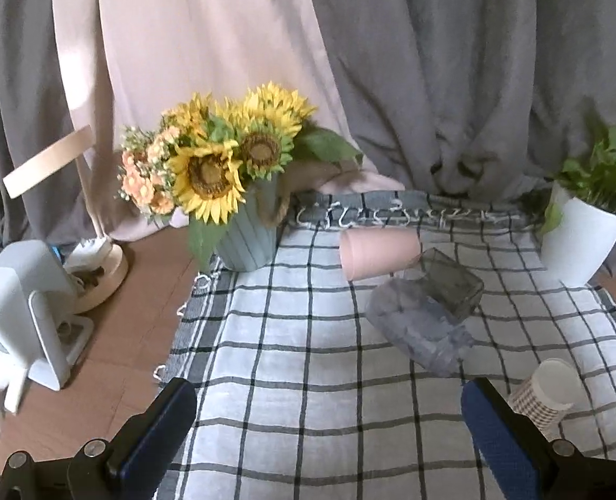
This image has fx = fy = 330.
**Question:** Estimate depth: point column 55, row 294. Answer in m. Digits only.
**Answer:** 0.359

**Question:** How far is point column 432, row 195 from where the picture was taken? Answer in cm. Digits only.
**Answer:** 58.5

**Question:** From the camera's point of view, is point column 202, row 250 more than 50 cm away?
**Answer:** no

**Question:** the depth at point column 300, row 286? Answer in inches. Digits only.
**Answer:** 18.7

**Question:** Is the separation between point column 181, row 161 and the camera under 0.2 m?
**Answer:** no

